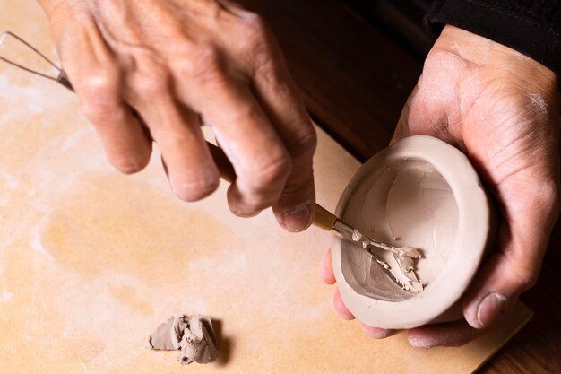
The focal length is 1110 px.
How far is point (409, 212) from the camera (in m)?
0.47
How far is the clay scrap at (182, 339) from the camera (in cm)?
49.9
